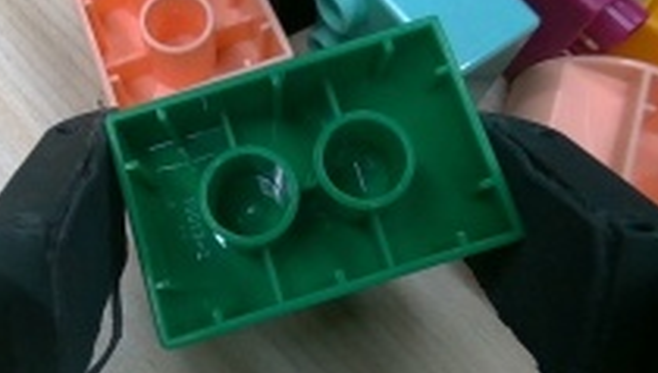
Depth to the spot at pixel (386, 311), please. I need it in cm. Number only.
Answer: 12.7
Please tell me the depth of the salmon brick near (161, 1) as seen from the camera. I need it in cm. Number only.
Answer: 11.6
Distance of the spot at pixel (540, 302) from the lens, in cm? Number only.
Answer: 8.2
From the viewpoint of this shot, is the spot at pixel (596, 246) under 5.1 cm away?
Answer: no
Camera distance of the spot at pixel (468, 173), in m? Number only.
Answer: 0.085
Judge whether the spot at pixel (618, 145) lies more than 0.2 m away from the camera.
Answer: no
